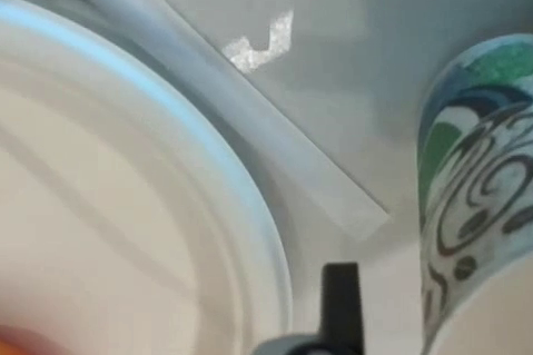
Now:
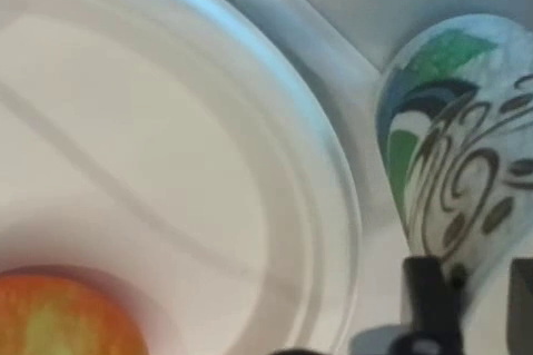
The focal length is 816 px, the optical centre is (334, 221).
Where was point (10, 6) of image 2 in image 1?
out of view
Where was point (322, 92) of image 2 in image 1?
[254, 160]
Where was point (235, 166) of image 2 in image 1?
[166, 230]
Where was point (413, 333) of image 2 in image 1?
on the gripper
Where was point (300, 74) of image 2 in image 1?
[233, 141]
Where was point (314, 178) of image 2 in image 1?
[244, 244]
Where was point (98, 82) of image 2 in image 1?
[28, 145]
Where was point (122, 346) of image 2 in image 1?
out of view
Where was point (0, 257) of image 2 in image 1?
out of view
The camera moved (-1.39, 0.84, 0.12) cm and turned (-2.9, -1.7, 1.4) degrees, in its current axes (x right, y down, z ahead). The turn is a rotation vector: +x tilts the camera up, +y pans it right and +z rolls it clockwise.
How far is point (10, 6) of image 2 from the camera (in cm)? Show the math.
Same point in image 1: out of view, so can't triangulate
Depth ≈ 22.1 cm
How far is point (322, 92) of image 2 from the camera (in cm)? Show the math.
Same point in image 1: (254, 160)
Lens distortion: small
With the camera's turn undone = (254, 160) rotated by (2.9, 1.7, -1.4) degrees = (276, 120)
Shift in x = 276 - 322 = -46 px
Pixels from centre = 276 - 334 = -58 px
Depth = (focal length × move right - pixels from centre × move ahead) / shift = (816 × (-1.39) - (-58) × 0.12) / (-46) = (-1134.24 - (-6.96)) / (-46) = -1127.28 / (-46) = 24.5 cm
